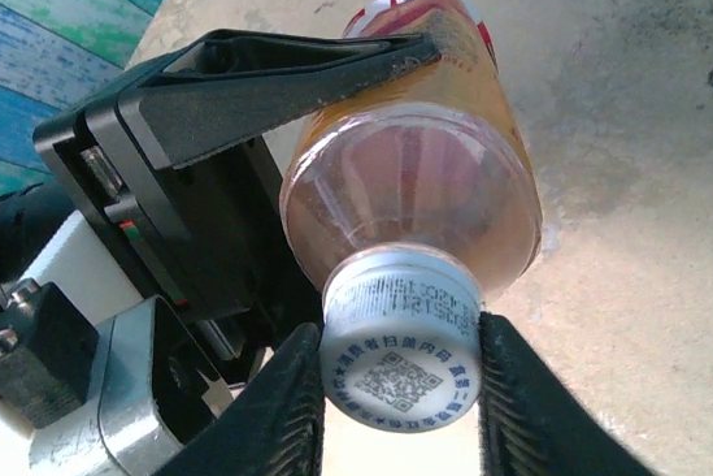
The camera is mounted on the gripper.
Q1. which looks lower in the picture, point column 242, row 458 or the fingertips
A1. Point column 242, row 458

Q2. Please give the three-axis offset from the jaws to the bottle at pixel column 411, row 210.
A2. 0.2cm to the right, 1.3cm up and 2.7cm forward

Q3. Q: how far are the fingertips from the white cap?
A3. Roughly 0.9cm

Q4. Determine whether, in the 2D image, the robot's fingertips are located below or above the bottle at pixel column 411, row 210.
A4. Below

